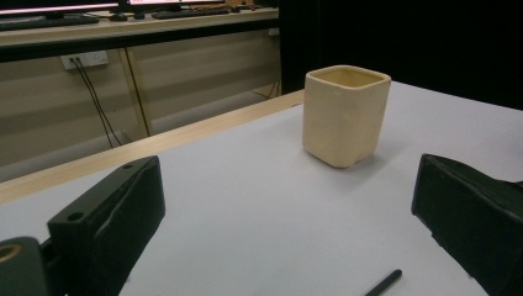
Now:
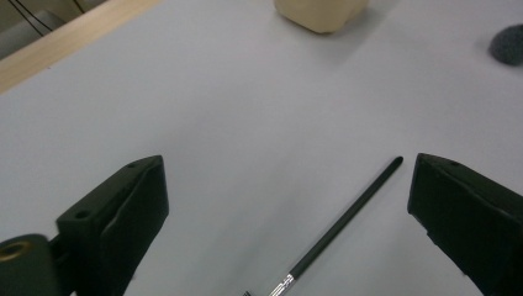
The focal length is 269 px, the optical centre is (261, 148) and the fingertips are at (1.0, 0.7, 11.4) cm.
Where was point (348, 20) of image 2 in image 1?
[358, 161]
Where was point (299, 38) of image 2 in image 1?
[319, 170]
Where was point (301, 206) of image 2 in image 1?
out of view
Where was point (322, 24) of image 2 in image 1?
[337, 159]
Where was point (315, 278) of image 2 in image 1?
out of view
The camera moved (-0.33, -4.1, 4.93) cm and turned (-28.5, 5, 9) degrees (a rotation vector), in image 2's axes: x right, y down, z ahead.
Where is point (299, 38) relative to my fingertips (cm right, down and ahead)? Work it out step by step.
Same point in image 1: (319, 170)
Lens distortion: small, but the point shifts too little to triangulate reliably
Depth ≈ 26.8 cm
Right of the camera = (x − centre x) × depth / focal length = (299 − 261) × 26.8 / 269 = 3.8 cm
Down from the camera = (y − centre y) × depth / focal length = (38 − 148) × 26.8 / 269 = -11.0 cm
Offset = (right, down, depth) − fingertips = (3.8, -11.0, 26.8) − (1.0, 0.7, 11.4) = (2.8, -11.7, 15.4) cm
Would the fingertips close on that exact spot? no
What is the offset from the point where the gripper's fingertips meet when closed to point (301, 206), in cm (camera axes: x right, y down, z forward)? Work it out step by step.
Same point in image 1: out of view, so can't triangulate
Depth ≈ 18.4 cm
Right of the camera = (x − centre x) × depth / focal length = (301 − 261) × 18.4 / 269 = 2.7 cm
Down from the camera = (y − centre y) × depth / focal length = (206 − 148) × 18.4 / 269 = 4.0 cm
Offset = (right, down, depth) − fingertips = (2.7, 4.0, 18.4) − (1.0, 0.7, 11.4) = (1.7, 3.3, 7.0) cm
Would the fingertips close on that exact spot? no
